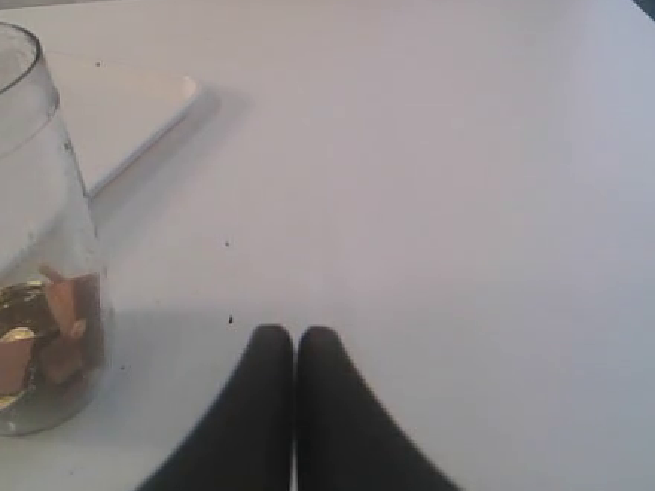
What's the distance from my viewpoint to the spot at pixel (353, 139)? Answer in millimetres. No need to be exact. Answer: Approximately 470 millimetres.
Which of the two, the spot at pixel (377, 73) or the spot at pixel (320, 222), is further from the camera? Answer: I think the spot at pixel (377, 73).
Depth to the spot at pixel (389, 447), please. Answer in millimetres. No need to be exact. Answer: Estimated at 84 millimetres.
I'm trying to tell which is farther from the camera, the spot at pixel (209, 258) or the spot at pixel (441, 418). Answer: The spot at pixel (209, 258) is further away.
What's the z-distance of the spot at pixel (533, 389) from the camera? Answer in millimetres. No need to be exact. Answer: Approximately 310 millimetres.
Measure the spot at pixel (441, 418) to the spot at pixel (389, 447), straight line. Answer in millimetres. No need to be exact. Answer: Looks like 224 millimetres.
